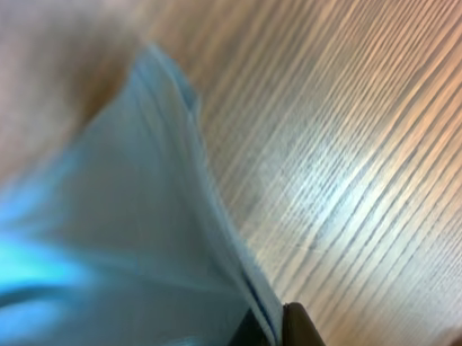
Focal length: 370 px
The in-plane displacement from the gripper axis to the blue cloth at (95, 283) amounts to 90 mm to the left and 47 mm down.
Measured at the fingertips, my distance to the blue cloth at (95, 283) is 125 mm.
